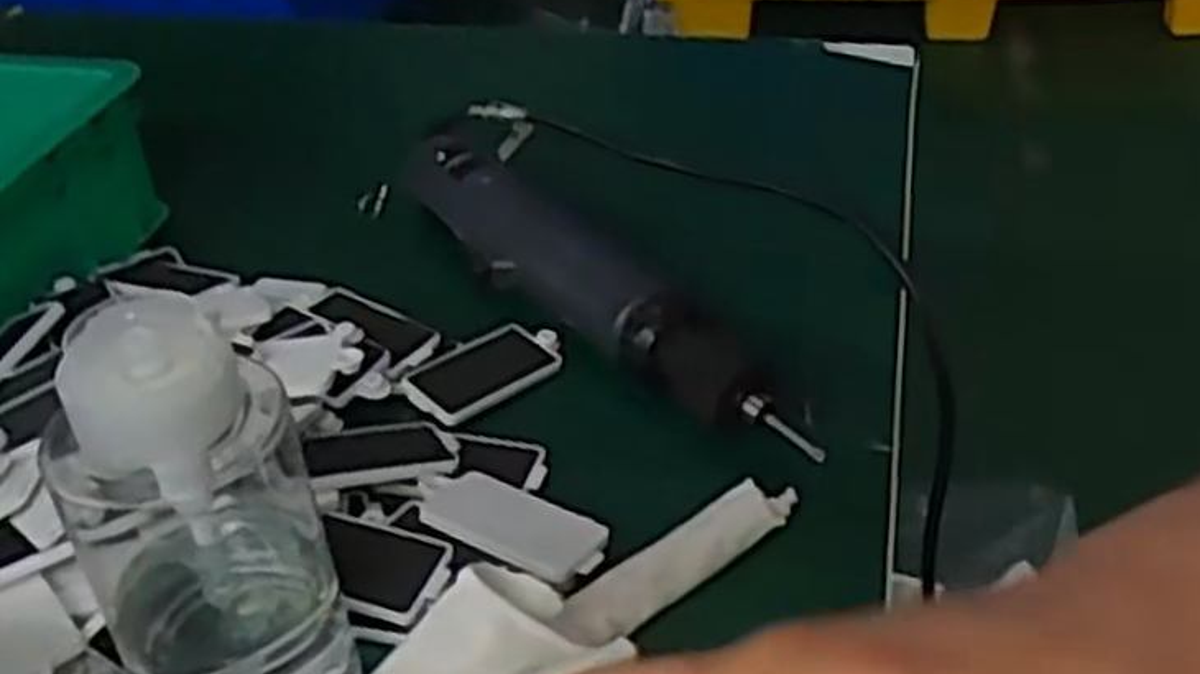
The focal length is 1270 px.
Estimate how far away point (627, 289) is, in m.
0.512
